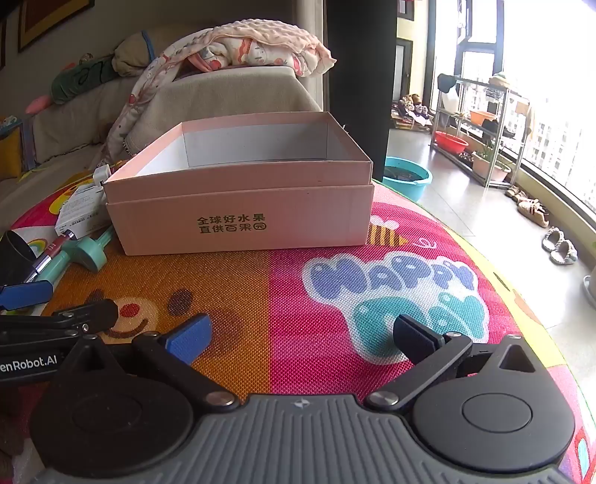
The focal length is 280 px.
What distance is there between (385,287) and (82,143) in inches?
53.81

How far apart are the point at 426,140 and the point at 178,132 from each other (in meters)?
2.778

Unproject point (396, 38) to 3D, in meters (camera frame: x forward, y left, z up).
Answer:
(0.723, -0.332, 0.749)

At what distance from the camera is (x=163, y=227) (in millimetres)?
189

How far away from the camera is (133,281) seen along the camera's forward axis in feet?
0.588

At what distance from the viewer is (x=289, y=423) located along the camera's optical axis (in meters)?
0.046

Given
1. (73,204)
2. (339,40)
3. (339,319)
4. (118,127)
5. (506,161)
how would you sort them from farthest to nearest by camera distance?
(506,161)
(339,40)
(118,127)
(73,204)
(339,319)

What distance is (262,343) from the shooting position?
0.144 meters

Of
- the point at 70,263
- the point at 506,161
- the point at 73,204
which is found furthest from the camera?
the point at 506,161

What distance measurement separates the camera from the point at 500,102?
4.815ft

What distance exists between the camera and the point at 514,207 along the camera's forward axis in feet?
4.747

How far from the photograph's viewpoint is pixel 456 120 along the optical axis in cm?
219.8

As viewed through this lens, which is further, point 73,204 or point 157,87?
point 157,87

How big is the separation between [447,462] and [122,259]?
0.802 ft

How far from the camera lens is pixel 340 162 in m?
0.171

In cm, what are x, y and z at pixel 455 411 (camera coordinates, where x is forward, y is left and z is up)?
(4.5, -3.2, -3.4)

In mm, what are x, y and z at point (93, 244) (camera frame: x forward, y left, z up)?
(172, 162, 6)

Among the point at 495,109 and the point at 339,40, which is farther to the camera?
the point at 495,109

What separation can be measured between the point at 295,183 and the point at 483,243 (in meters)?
1.315

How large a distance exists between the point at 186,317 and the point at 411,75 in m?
3.851

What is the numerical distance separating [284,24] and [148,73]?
296 millimetres

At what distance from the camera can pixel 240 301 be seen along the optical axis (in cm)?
16.8

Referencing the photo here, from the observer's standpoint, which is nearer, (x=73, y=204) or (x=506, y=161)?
(x=73, y=204)
